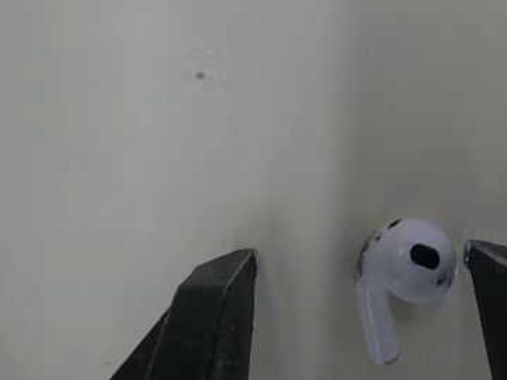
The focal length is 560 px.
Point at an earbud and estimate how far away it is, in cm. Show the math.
Position in the image: (401, 272)
Opposite edges: (357, 291), (449, 291)
Size in pixels = 449 - 357 = 92 px
Physical size: about 1.7 cm
Depth = focal length * physical size / size in pixels = 560 * 1.7 / 92 = 10.3 cm
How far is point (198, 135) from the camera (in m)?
0.10
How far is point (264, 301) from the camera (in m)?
0.10
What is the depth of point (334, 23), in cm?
9.5
